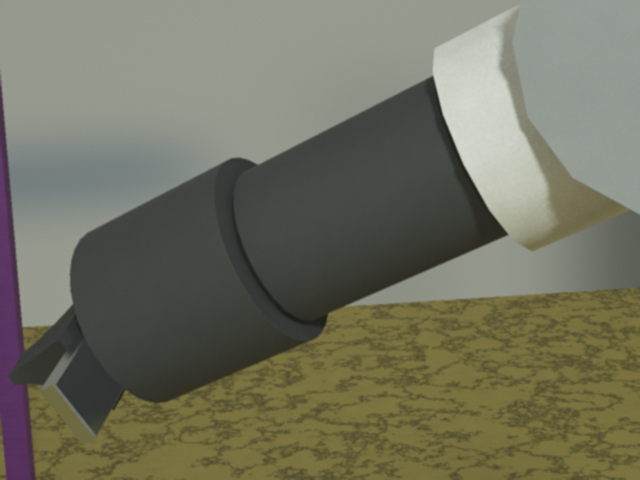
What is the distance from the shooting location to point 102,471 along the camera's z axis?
9.650 feet

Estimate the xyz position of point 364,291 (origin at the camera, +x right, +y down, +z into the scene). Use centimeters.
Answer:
(1.3, 1.5, 34.1)

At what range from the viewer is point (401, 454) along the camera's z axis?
9.786 ft

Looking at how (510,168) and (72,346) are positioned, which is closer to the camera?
(510,168)

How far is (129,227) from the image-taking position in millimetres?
357

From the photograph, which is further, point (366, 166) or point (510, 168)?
point (366, 166)

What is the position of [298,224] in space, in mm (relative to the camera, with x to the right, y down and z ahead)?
(-6, -4, 329)

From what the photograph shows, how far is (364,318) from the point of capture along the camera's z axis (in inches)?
170.30

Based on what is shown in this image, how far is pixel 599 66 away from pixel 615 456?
9.148 ft

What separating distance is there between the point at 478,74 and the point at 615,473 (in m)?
2.669

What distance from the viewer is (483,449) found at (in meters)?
2.997

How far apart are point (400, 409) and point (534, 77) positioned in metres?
3.085

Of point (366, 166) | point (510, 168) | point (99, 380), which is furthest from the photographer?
point (99, 380)

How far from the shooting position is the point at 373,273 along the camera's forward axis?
13.09 inches

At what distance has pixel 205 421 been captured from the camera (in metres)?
3.280

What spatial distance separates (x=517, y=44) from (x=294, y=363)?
3542 millimetres

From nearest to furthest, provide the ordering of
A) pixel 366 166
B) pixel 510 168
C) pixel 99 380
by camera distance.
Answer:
pixel 510 168, pixel 366 166, pixel 99 380

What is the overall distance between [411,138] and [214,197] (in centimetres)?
6.3

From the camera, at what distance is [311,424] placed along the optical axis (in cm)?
322.5

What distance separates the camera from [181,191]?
0.353 metres

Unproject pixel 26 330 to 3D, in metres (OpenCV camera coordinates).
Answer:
(-1.092, 0.337, 4.328)

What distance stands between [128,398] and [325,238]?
10.710ft
